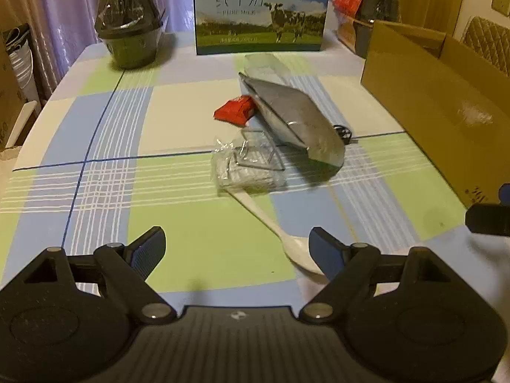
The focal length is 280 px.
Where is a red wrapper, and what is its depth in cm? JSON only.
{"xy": [236, 110], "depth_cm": 35.9}
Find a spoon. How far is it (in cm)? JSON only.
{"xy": [273, 225], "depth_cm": 25.6}
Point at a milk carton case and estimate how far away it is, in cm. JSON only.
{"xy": [262, 21], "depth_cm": 49.3}
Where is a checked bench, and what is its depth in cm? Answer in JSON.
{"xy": [102, 136], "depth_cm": 34.7}
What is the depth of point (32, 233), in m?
0.233
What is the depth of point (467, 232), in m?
0.238
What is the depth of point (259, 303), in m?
0.202
